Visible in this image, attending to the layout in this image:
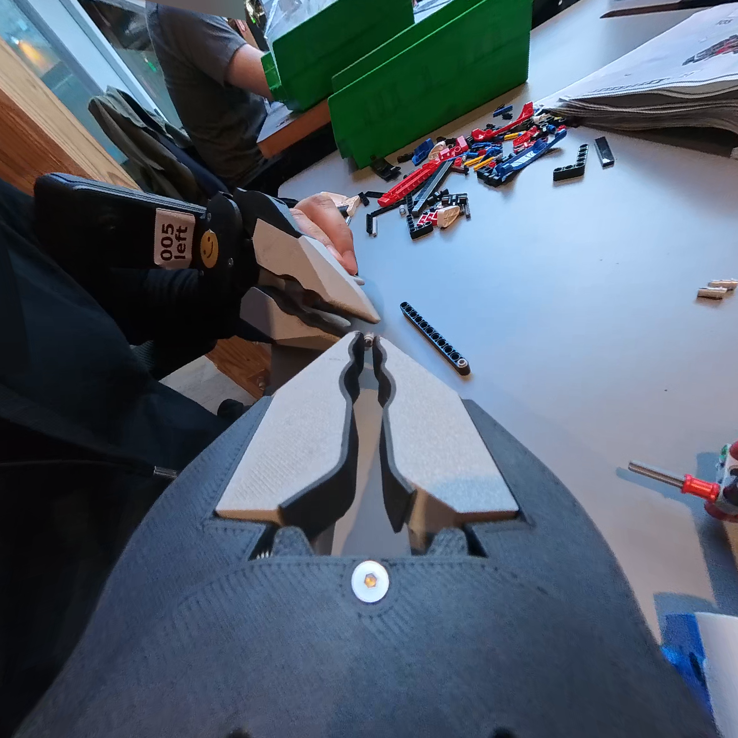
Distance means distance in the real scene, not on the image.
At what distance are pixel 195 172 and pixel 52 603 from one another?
4.511ft

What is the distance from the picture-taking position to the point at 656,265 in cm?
18.4

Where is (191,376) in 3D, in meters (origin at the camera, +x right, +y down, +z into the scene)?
(-1.019, 0.045, 1.778)

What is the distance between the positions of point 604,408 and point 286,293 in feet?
0.619

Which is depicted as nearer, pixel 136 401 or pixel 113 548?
pixel 113 548

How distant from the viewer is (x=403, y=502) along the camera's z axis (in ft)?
0.234

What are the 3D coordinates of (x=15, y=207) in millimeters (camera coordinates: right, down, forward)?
(-295, -135, 258)

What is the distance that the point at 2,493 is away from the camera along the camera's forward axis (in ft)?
0.534

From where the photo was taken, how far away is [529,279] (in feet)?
0.723

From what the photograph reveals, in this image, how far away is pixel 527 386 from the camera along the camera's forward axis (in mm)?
173

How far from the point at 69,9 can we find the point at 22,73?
4.636 meters

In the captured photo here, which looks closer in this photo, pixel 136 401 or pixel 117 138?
pixel 136 401

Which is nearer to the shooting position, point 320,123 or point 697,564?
point 697,564

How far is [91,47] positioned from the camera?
10.698ft

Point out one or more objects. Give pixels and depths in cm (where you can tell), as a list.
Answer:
- seated person (207, 80): 97.6 cm
- small tan pin (368, 339)
- grey table (559, 359): 17.5 cm

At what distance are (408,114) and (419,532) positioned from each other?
564 mm

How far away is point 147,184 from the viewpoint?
1.089 metres

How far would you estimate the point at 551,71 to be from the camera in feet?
1.401
